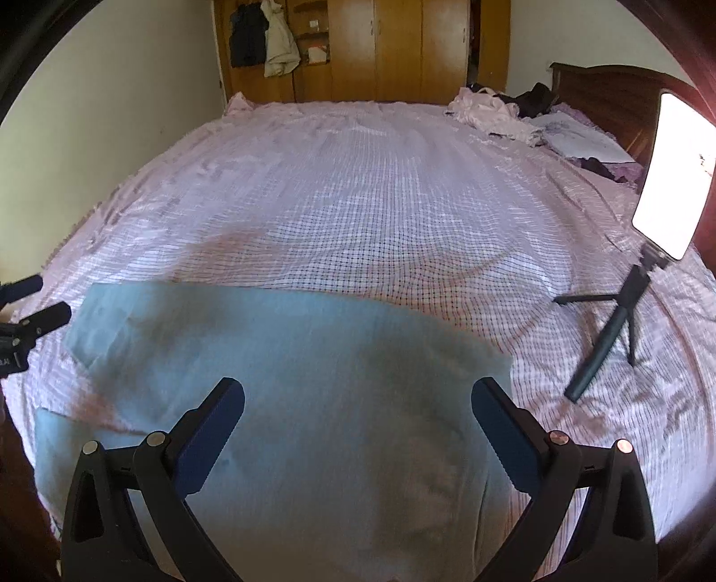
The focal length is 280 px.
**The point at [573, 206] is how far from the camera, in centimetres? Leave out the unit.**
44.2

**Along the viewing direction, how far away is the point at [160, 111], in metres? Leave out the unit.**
1.528

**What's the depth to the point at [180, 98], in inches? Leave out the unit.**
67.4

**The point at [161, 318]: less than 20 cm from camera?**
no

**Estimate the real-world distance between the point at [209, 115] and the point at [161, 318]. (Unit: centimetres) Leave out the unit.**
318.8

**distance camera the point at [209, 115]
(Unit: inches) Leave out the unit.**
88.2

